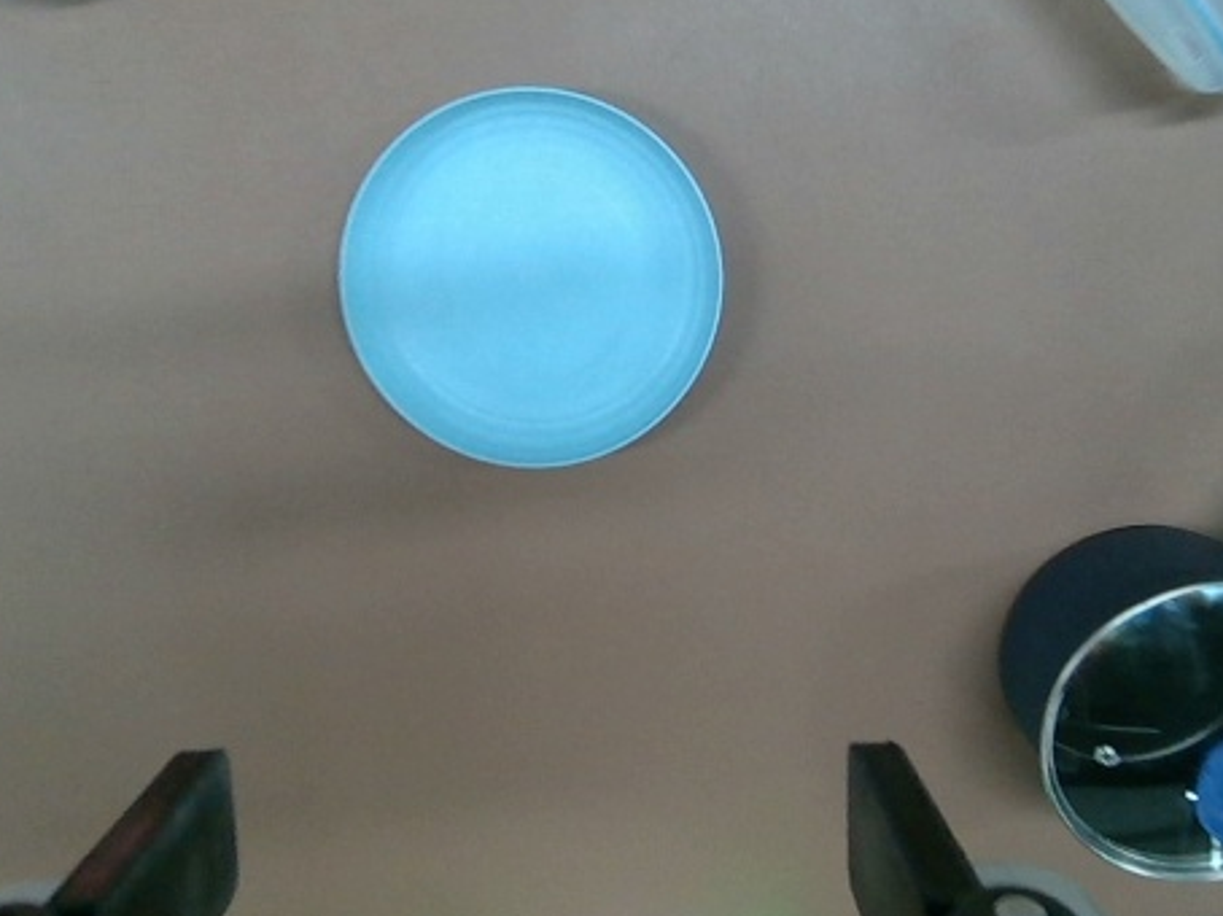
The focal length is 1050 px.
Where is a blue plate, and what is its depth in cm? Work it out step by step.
Location: (532, 273)
Opposite edges: (340, 277), (720, 277)
Size in the image = 720 - 340 = 380 px
Physical size ~ 20.1 cm
Depth = focal length * physical size / size in the image = 1050 * 20.1 / 380 = 55.5 cm
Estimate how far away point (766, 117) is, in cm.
53.8
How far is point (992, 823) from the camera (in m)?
0.634
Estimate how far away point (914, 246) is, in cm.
55.2
